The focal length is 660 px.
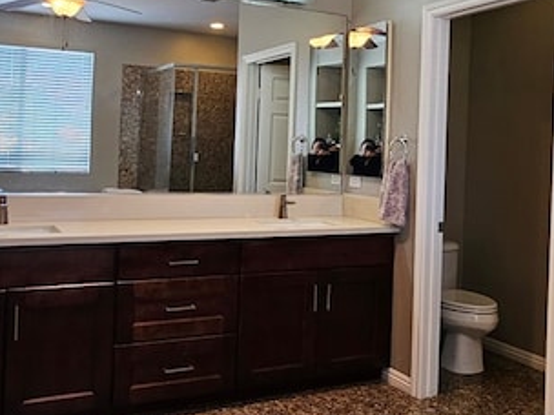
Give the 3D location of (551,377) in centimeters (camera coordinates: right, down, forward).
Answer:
(112, 68, 272)

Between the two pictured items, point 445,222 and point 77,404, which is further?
point 445,222

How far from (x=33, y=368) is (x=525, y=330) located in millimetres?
2892

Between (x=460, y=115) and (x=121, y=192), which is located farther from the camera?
(x=460, y=115)

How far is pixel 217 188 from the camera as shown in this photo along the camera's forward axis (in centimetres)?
373

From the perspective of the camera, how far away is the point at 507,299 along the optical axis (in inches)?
169

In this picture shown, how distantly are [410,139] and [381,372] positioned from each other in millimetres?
1307

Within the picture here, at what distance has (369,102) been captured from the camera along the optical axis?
386cm

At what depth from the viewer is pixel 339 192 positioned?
4.06 meters

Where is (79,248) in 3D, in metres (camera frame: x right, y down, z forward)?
(-0.85, 0.17, 2.88)

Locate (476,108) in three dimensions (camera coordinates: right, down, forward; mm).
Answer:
(1378, -692, 4469)

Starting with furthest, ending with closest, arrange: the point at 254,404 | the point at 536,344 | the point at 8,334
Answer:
the point at 536,344 → the point at 254,404 → the point at 8,334

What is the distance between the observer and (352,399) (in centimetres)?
345

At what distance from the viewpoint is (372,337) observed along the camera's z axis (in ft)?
12.0

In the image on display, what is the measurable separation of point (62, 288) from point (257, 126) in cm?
148

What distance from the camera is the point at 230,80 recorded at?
369 centimetres

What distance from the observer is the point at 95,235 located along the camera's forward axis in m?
2.89

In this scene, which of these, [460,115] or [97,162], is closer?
[97,162]

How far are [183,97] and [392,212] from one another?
51.5 inches

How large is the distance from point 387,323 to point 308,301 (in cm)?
52

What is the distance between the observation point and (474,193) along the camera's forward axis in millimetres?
4506

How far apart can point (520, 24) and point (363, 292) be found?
6.63 feet

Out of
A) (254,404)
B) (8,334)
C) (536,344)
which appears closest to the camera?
(8,334)
